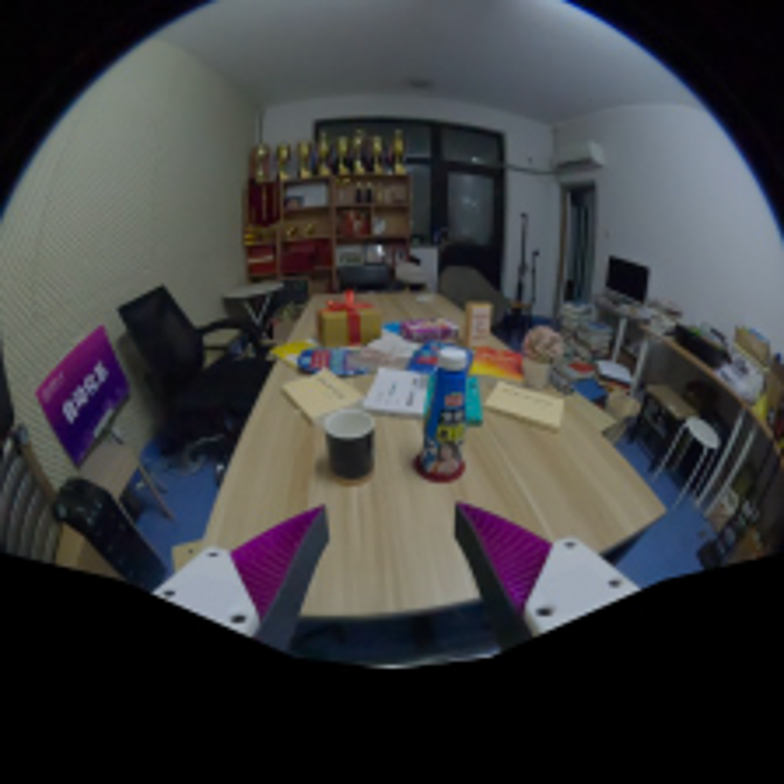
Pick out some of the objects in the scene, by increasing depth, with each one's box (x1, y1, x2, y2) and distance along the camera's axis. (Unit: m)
- black mug: [326, 410, 374, 483]; 0.509 m
- white paper booklet: [364, 368, 430, 416]; 0.751 m
- gold gift box: [315, 308, 382, 346]; 0.979 m
- pink box: [402, 318, 458, 343]; 1.091 m
- black office chair: [119, 287, 270, 458]; 1.212 m
- black computer monitor: [606, 256, 651, 304]; 2.079 m
- black office chair: [336, 262, 396, 290]; 2.487 m
- wooden bookshelf: [245, 175, 410, 290]; 2.957 m

